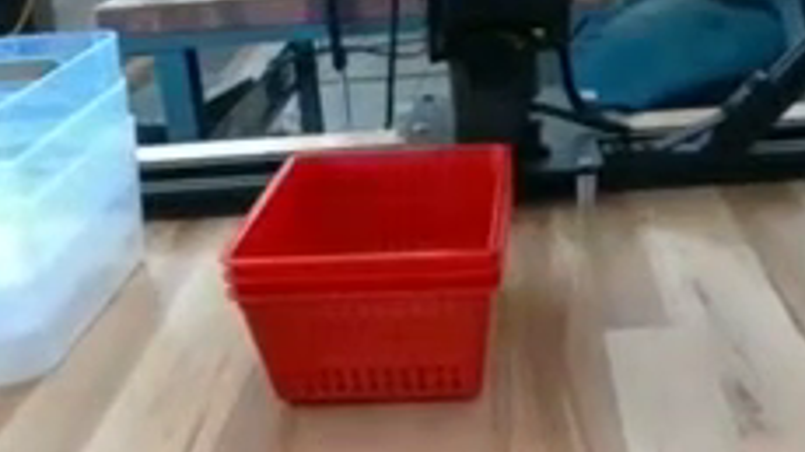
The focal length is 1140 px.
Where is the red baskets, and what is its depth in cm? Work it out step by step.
Position in the image: (372, 271)
Opposite edges: (229, 278), (502, 271)
Apparent size = √((502 − 229)² + (278 − 271)²) = 273 px
Real size ≈ 11.0 cm
Depth = focal length × real size / apparent size = 1140 × 11.0 / 273 = 45.9 cm
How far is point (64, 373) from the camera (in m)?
0.548
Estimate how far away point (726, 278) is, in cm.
58.7
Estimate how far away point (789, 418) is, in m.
0.458
